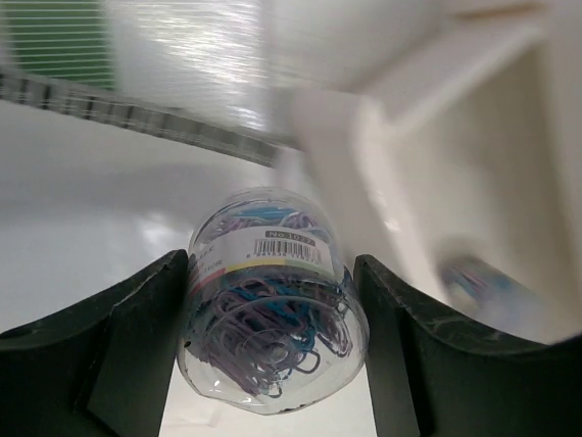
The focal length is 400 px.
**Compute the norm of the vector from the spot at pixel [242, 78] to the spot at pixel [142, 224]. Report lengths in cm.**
Somewhere around 8.9 cm.

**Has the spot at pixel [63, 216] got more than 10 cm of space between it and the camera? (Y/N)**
Y

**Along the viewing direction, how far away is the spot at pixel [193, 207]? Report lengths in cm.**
Estimated at 20.5 cm.

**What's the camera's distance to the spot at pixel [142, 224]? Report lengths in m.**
I'd say 0.198 m.

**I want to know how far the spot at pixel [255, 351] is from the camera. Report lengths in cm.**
The depth is 11.4 cm.

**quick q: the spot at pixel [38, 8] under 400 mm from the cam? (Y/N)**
Y

